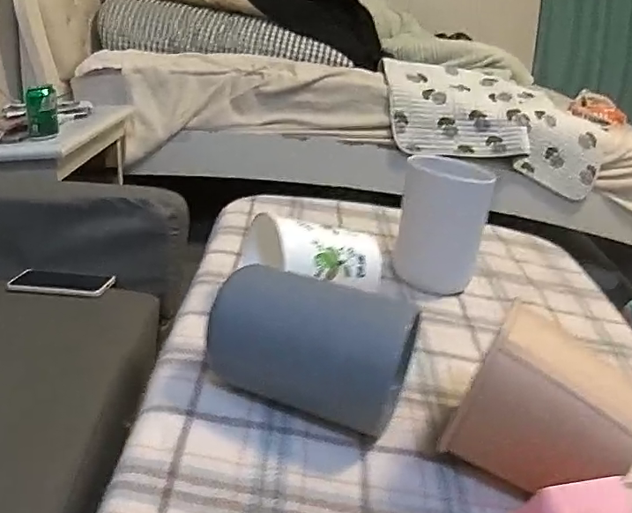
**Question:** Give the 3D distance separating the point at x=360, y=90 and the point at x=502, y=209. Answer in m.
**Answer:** roughly 0.53 m

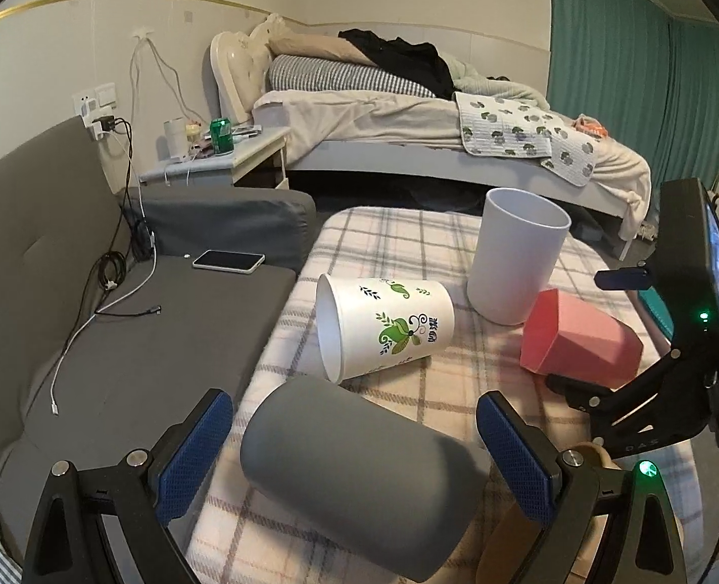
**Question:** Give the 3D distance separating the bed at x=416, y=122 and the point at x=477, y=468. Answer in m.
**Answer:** roughly 1.29 m

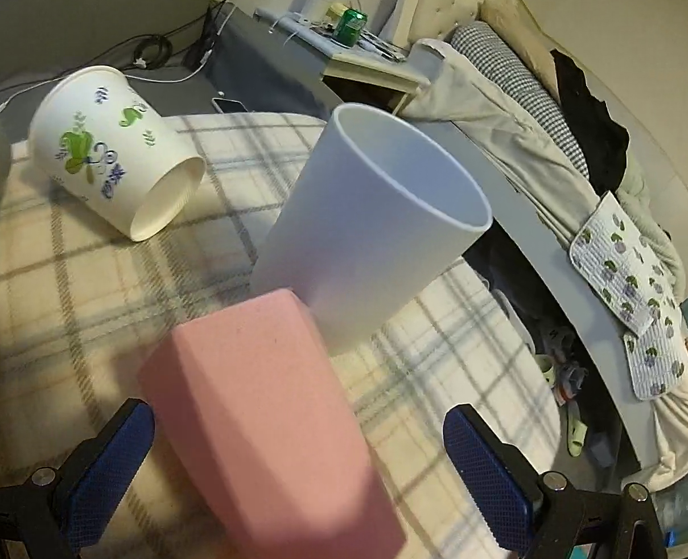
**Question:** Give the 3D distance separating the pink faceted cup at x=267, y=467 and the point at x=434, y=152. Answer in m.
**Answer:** roughly 0.14 m

